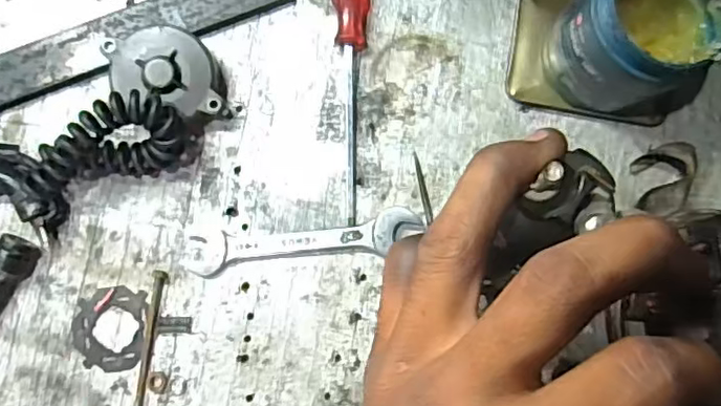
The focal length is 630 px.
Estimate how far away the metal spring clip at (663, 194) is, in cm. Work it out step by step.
Edge pixels: (665, 143), (665, 219)
Real size ≈ 5.6 cm
Apparent size = 219 − 143 = 76 px
Depth = focal length × real size / apparent size = 630 × 5.6 / 76 = 46.4 cm
